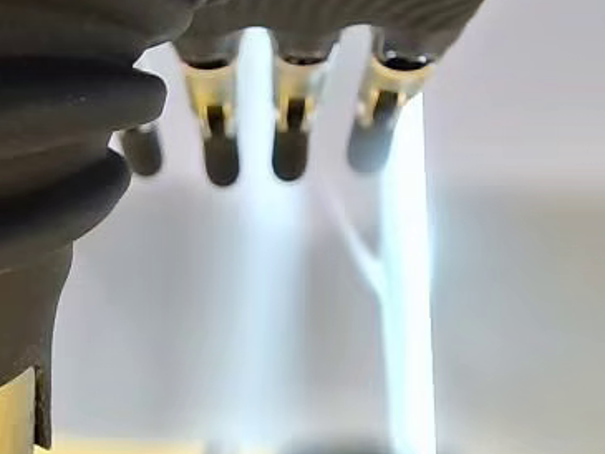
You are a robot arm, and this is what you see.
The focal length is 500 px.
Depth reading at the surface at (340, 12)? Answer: 9.3 cm
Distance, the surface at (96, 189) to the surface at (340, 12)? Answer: 5.5 cm
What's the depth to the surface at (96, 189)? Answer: 7.1 cm
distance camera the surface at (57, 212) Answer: 6.5 cm
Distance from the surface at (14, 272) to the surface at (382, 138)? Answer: 11.3 cm
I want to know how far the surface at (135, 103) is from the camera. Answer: 6.6 cm
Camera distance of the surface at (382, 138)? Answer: 15.3 cm
